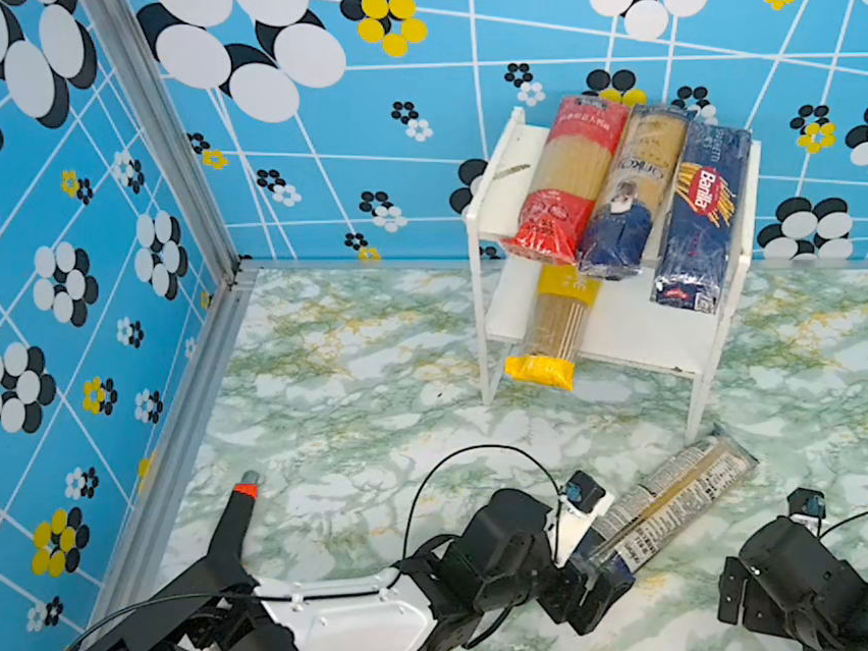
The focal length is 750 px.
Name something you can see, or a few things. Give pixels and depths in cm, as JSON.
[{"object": "red spaghetti bag", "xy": [552, 223], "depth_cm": 74.1}, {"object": "yellow pasta bag", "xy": [567, 299], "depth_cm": 92.5}, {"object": "blue clear spaghetti bag", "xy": [639, 175], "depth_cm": 80.8}, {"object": "blue Barilla pasta box", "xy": [709, 178], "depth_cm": 78.9}, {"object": "white two-tier shelf", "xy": [617, 330], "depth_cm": 92.4}]
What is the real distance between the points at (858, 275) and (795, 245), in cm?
11.1
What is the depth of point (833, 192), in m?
1.160
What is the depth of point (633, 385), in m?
1.077
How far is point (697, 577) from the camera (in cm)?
90.0
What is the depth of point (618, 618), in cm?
87.3
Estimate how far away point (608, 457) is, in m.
1.003
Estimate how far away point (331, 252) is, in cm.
125.3
